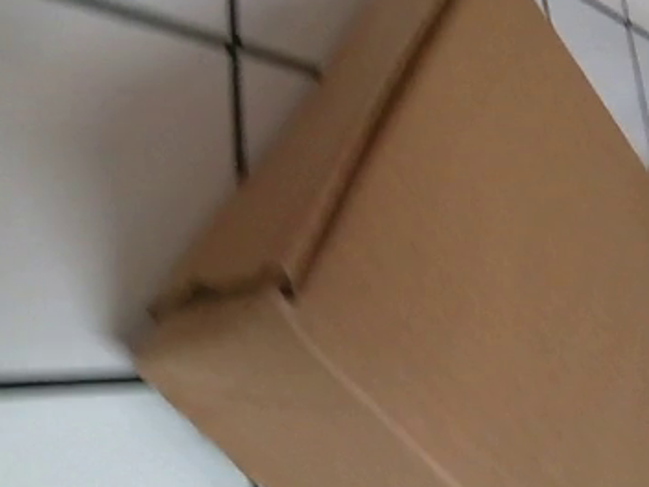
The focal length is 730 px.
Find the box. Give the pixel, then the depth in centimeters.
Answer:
[485, 307], 19.0 centimeters

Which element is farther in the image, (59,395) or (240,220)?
(240,220)

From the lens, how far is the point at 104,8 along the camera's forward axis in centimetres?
19.7

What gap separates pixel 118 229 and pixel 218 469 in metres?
0.067

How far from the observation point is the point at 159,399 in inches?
7.28

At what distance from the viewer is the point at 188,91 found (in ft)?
0.689

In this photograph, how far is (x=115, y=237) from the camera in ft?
0.609

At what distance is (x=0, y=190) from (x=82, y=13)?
5.5cm

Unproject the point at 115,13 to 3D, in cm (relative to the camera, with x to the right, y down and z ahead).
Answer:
(-5.8, -6.3, 19.8)

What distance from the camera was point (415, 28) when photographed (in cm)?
20.4

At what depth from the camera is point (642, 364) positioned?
243 millimetres

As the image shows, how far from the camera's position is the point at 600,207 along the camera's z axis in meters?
0.247

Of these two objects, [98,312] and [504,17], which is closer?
[98,312]

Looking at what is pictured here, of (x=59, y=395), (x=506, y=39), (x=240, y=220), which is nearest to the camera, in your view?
(x=59, y=395)

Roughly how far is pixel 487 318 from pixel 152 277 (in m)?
0.088

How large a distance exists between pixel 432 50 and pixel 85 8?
0.095 metres

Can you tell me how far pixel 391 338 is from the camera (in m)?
0.164

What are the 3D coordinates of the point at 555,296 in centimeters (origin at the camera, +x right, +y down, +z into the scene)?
(6.8, 1.5, 21.5)
